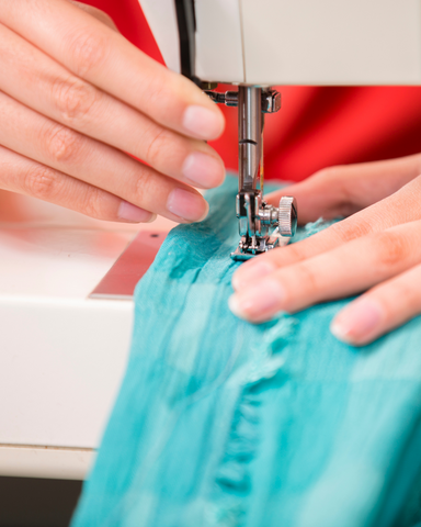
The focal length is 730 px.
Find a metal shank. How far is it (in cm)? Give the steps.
Location: (249, 135)
Opposite edges: (248, 189), (250, 87)
Apparent size = sqrt((250 - 248)^2 + (189 - 87)^2) = 102 px
Actual size: about 2.9 cm
Distance = focal length * actual size / apparent size = 730 * 2.9 / 102 = 20.8 cm
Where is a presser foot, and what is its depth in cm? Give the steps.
Location: (257, 246)
Opposite edges: (231, 254), (289, 238)
Apparent size = sqrt((289 - 231)^2 + (254 - 238)^2) = 60 px
Actual size: about 1.7 cm
Distance = focal length * actual size / apparent size = 730 * 1.7 / 60 = 20.7 cm
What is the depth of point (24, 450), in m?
0.20
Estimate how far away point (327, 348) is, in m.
0.17
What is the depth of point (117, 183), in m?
0.21
